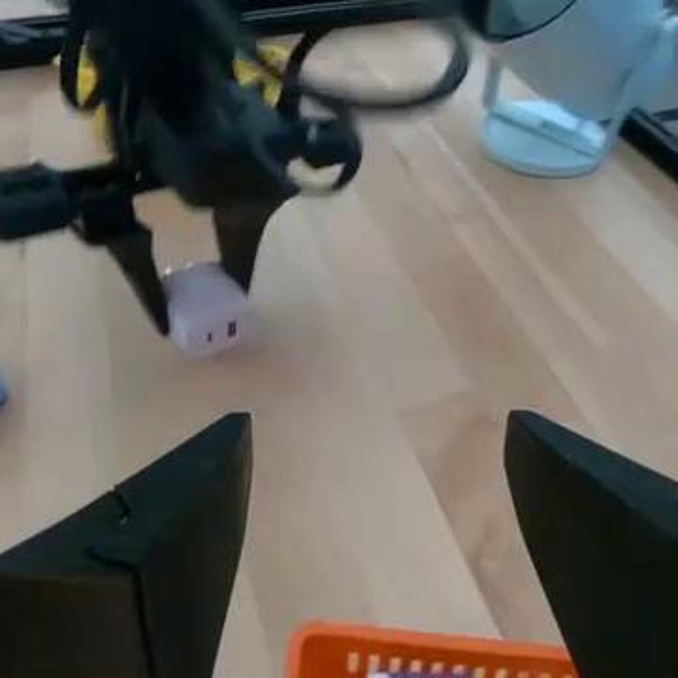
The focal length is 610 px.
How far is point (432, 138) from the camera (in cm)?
51.3
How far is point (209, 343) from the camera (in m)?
0.34
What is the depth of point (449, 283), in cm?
39.2
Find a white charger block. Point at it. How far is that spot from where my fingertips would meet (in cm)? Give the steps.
Where the fingertips would meet: at (388, 439), depth: about 10.9 cm
White charger block: at (211, 321), depth: about 32.8 cm
Ahead = object depth - fingertip depth = 32.8 - 10.9 = 21.9 cm
Right of the fingertips: about -7.4 cm
Down from the fingertips: about -2.6 cm
Total distance = sqrt(ahead^2 + right^2 + down^2) = sqrt(21.9^2 + (-7.4)^2 + (-2.6)^2) = 23.3 cm
